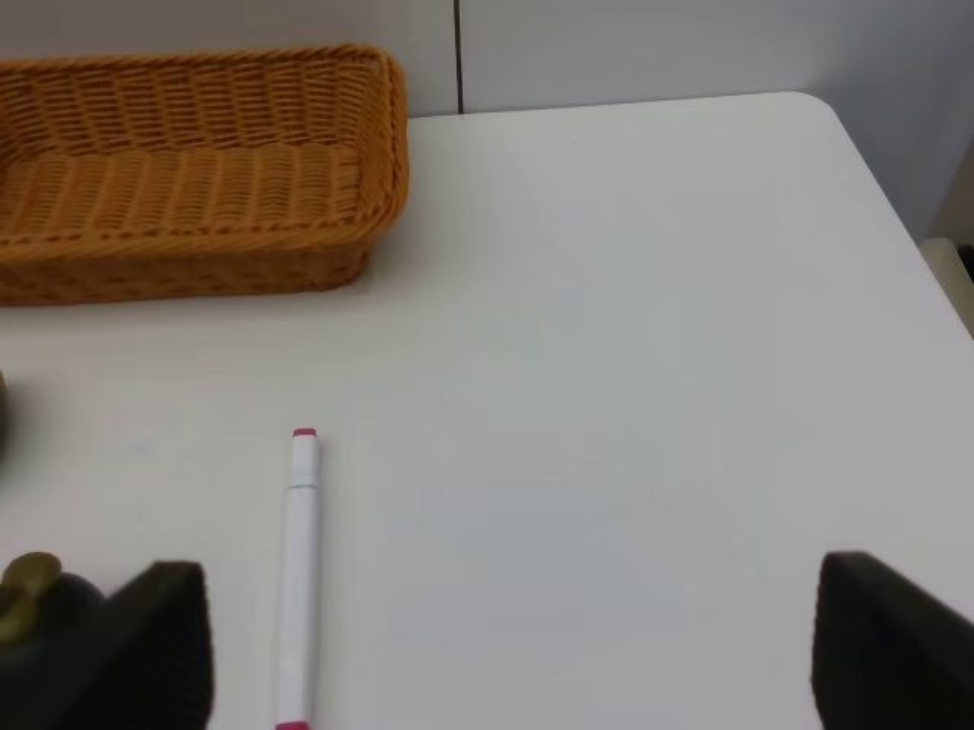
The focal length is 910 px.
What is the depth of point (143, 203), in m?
0.597
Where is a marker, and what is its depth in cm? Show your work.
Position in the image: (297, 578)
Edge pixels: (280, 578), (320, 579)
Apparent span = sqrt((320 - 280)^2 + (579 - 578)^2) = 40 px
Real span ≈ 1.7 cm
Distance = focal length * real span / apparent span = 910 * 1.7 / 40 = 38.7 cm
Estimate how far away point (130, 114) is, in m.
0.624
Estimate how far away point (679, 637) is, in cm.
39.3
